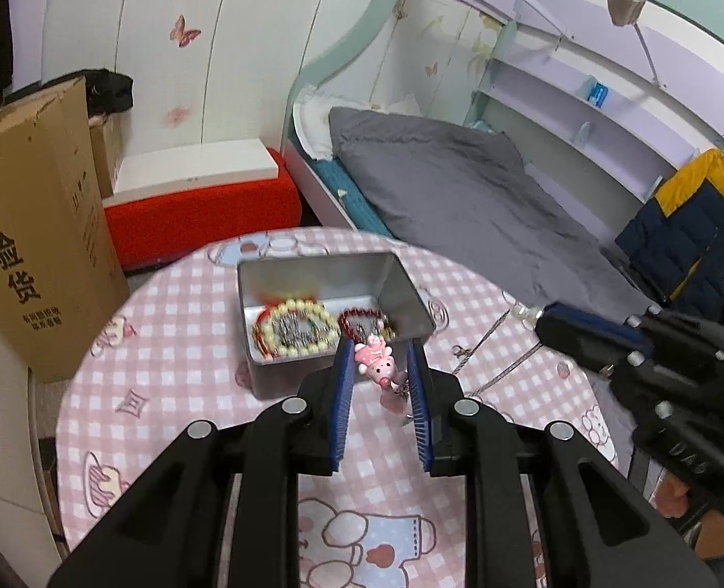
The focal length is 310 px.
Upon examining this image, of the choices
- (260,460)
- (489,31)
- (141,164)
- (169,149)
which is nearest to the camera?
(260,460)

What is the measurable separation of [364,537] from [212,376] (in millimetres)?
172

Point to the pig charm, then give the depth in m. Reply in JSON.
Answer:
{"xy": [377, 360], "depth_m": 0.127}

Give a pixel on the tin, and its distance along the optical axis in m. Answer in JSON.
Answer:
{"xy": [410, 306], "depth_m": 0.271}

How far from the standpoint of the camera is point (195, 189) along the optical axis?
939mm

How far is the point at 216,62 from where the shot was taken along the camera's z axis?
0.867 meters

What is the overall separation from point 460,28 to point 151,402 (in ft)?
6.072

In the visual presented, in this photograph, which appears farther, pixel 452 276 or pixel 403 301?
pixel 452 276

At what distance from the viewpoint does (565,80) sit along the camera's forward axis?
107.6 cm

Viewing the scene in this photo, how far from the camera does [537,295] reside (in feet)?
2.492

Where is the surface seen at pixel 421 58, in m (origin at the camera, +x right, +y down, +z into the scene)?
(0.281, -1.164, 1.231)

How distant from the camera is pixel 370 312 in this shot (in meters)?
0.314

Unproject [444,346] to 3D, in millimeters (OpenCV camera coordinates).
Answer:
(84, 55, 316)

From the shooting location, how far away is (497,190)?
43.81 inches

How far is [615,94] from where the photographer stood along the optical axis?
35.35 inches

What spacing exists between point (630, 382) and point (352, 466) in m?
0.196

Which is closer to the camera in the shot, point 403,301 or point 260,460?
point 260,460

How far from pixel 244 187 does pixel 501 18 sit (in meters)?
1.670

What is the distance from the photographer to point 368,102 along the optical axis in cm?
132.5
